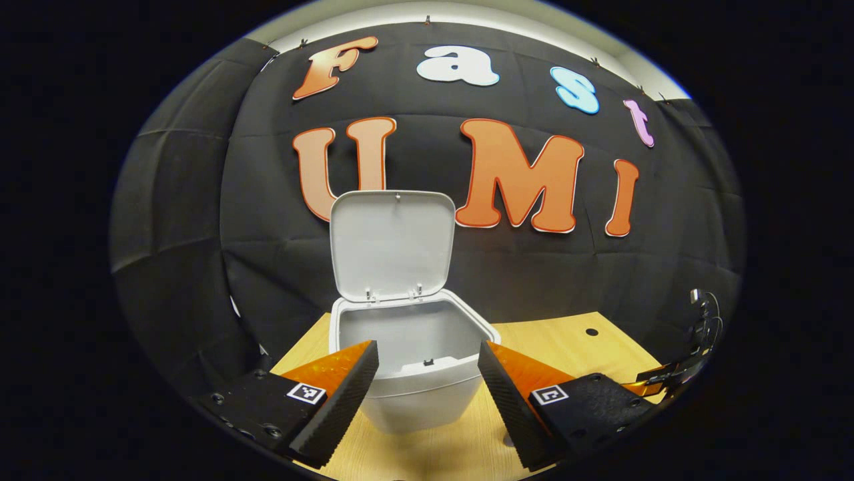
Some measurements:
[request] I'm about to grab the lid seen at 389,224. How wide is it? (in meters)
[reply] Maybe 0.205 m.
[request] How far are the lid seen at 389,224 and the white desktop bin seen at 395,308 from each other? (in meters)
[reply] They're about 0.179 m apart.
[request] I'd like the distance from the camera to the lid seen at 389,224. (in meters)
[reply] 0.327 m.
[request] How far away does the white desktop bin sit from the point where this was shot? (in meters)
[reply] I'd say 0.380 m.
